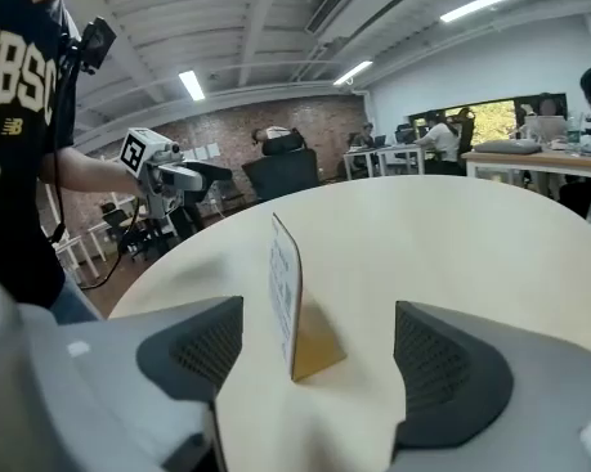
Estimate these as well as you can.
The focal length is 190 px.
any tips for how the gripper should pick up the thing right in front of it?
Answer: squeeze gently from both sides
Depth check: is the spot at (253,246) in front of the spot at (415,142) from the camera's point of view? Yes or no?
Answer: Yes.
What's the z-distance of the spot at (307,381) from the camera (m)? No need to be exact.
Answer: 0.15 meters.
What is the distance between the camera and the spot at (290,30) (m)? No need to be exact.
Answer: 1.98 meters.
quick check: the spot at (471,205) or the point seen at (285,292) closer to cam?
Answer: The point seen at (285,292).
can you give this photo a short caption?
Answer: gripper's view of a round table in a busy office
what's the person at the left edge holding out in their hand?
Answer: it's a white and black hand-held gripper device with a square black and white marker on it.
